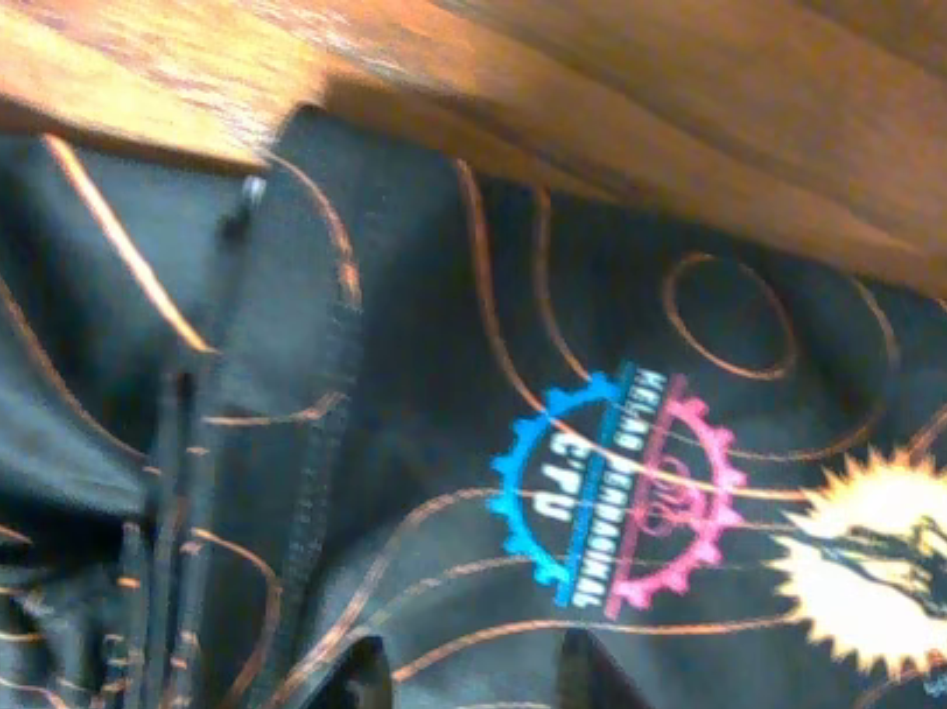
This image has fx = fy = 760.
Distance of the sun emblem from the gripper fingertips?
Approximately 8.8 cm.
Move the end effector until it points at the black garment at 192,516 — how far in each direction, sideways and vertical?
4.7 cm to the left, 0.2 cm up.
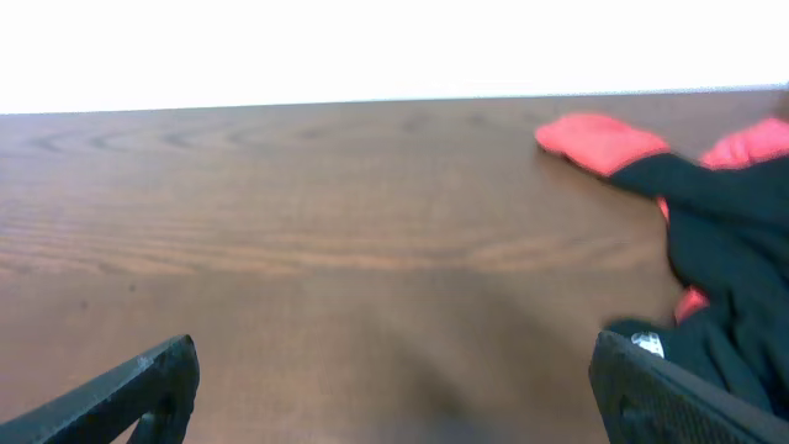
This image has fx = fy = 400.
Distance of the cloth at 724,205 from the gripper fingertips?
Approximately 40.0 cm.
